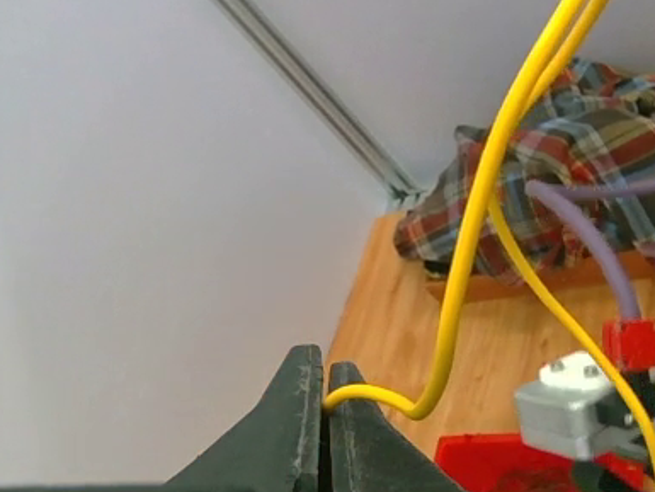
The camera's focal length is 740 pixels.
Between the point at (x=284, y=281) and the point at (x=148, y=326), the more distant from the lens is the point at (x=284, y=281).
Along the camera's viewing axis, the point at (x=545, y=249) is 76.0 cm out.
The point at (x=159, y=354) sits 83.3 cm from the camera.
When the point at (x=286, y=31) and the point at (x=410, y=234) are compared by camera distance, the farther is the point at (x=286, y=31).
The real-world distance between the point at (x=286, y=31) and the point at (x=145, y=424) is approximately 55.6 cm.
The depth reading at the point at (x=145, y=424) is 80.5 cm.
